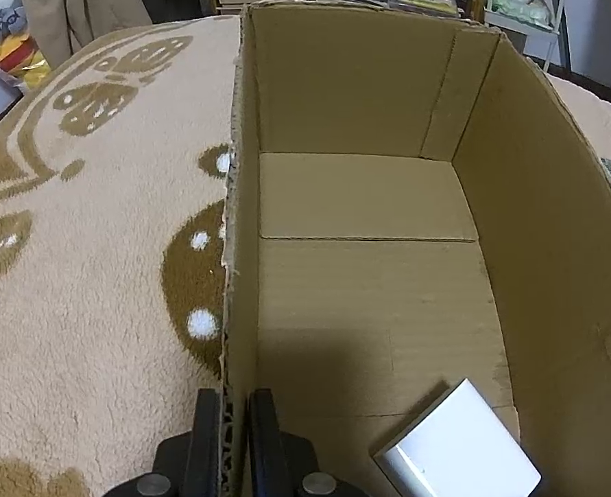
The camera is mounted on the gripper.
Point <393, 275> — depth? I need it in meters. Maybe 0.227 meters.
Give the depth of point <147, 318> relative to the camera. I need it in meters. Approximately 0.213 meters.
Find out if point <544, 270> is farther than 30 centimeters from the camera No.
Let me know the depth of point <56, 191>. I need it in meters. Maybe 0.278 meters.
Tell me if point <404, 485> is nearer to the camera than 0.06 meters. No.
